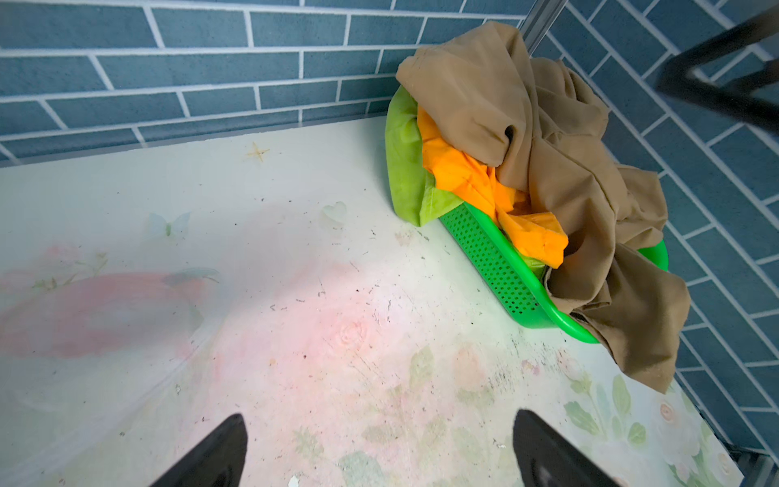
How far is the green basket at pixel (517, 285) in front of your fingers, counting only the gripper's forward direction?
Moving straight along its axis, the tool tip reaches the level of the green basket at pixel (517, 285) after 22.4 cm.
The green basket at pixel (517, 285) sits on which side of the fingers, left or right?
The green basket at pixel (517, 285) lies to the gripper's right.
